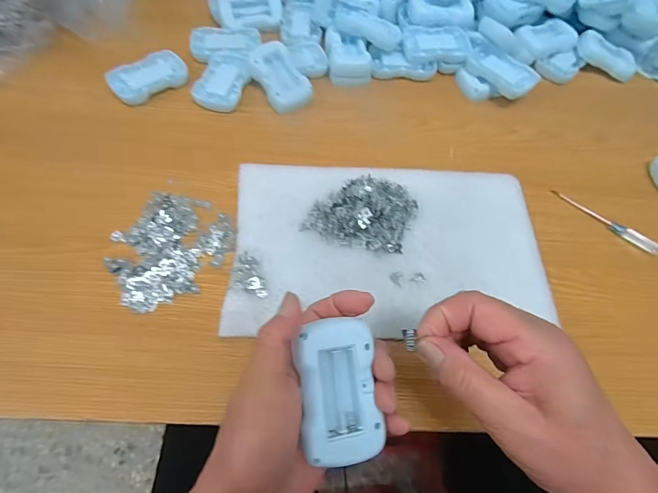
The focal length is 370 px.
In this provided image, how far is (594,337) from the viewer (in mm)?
357

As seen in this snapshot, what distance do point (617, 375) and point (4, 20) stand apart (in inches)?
30.67

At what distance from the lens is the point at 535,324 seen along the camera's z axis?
0.200 metres

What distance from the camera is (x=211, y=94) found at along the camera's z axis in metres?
0.444

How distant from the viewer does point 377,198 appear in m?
0.377

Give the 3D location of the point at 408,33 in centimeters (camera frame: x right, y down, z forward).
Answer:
(10.8, -28.7, 50.2)

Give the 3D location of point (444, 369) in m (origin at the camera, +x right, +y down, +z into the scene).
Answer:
(0.063, 0.067, 0.202)

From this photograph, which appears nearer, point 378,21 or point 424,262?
point 424,262

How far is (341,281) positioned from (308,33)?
14.48 inches

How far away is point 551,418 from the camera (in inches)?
7.13

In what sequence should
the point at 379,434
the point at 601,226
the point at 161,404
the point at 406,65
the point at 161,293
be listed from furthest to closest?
the point at 406,65
the point at 601,226
the point at 161,293
the point at 161,404
the point at 379,434

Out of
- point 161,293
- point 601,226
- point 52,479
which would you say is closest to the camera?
point 161,293

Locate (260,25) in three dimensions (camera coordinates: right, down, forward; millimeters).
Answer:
(-96, -308, 519)

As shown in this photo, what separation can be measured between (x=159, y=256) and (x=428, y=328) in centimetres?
25.8

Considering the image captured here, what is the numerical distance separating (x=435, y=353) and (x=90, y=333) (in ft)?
0.942

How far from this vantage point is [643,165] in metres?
0.458

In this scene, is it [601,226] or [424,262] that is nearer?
[424,262]

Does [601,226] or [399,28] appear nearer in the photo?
[601,226]

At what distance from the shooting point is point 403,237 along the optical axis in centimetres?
36.7

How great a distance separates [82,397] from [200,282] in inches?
4.99

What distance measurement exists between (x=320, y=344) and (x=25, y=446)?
1.114m

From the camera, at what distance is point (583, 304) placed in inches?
14.45

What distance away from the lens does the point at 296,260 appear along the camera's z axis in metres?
0.351
